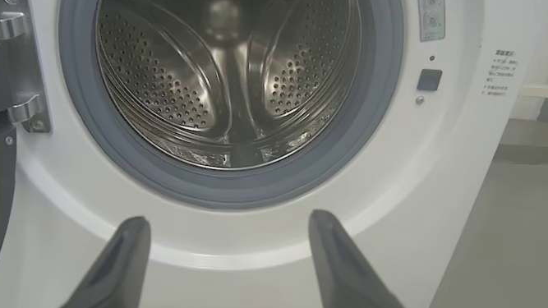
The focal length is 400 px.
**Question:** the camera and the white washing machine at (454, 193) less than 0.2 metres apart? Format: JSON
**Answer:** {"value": false}

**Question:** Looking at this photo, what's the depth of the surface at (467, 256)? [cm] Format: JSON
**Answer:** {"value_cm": 89}

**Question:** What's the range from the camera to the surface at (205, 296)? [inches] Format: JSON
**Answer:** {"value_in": 20}

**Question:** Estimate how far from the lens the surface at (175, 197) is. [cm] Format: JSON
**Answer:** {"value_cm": 45}

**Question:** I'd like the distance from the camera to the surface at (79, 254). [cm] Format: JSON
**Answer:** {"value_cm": 45}

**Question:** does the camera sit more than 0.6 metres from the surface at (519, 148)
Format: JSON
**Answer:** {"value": true}

